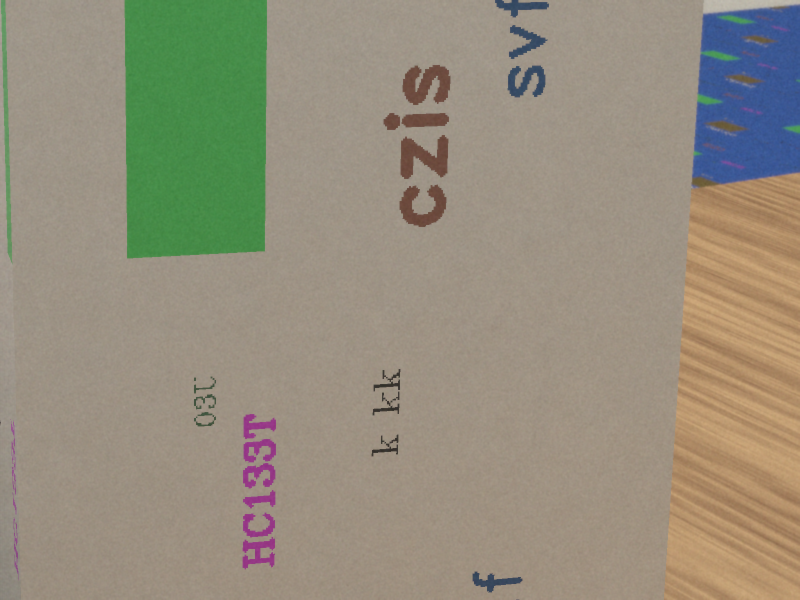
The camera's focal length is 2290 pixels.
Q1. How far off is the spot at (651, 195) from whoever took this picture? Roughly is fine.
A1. 490 millimetres

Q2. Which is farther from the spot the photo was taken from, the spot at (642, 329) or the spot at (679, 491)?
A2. The spot at (679, 491)

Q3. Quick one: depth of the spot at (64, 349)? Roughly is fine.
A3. 465 millimetres

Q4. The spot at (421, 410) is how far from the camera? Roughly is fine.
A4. 491 millimetres

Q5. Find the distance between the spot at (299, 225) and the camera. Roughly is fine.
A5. 470 millimetres

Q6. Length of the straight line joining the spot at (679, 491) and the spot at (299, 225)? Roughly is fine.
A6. 264 millimetres

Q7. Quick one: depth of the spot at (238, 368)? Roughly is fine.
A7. 476 millimetres

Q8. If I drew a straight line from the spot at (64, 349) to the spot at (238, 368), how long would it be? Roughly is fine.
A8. 37 millimetres

